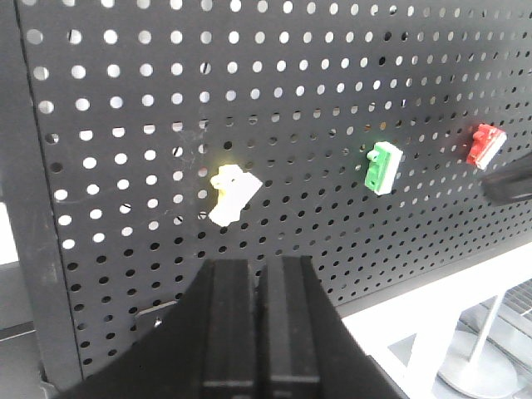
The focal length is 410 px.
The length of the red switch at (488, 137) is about 36 millimeters.
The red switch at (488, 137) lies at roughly 365 millimeters from the camera.
